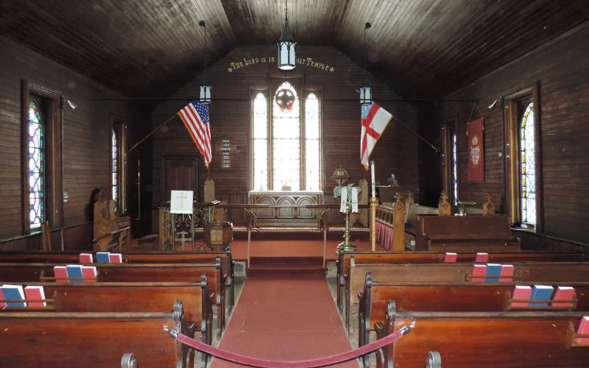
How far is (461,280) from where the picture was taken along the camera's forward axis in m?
3.96

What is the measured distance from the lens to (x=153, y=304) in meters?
3.05

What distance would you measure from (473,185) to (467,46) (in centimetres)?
275

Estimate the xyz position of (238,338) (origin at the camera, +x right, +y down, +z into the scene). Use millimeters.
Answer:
(-516, 1431, 4047)

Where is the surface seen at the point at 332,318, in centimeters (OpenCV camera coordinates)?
(40, 143, 463)

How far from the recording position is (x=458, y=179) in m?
9.39

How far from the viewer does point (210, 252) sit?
4.68 meters

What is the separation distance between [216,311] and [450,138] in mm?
7510

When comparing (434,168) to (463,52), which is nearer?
(463,52)

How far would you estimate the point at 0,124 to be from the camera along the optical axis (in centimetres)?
576

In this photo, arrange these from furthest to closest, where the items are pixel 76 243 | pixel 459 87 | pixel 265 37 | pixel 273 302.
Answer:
pixel 265 37, pixel 459 87, pixel 76 243, pixel 273 302

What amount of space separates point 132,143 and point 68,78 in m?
2.96

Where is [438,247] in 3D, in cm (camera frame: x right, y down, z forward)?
(208, 92, 630)

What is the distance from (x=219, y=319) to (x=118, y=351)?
75.9 inches

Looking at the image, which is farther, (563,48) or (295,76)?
(295,76)

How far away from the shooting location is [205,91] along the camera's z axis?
880 centimetres

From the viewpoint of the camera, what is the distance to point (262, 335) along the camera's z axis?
13.4 ft

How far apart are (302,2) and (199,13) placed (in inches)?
81.7

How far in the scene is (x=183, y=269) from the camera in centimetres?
388

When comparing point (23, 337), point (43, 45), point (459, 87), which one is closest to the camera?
point (23, 337)

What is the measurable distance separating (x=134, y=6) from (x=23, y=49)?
1711mm

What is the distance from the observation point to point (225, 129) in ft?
38.5

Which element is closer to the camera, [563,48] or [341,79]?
[563,48]
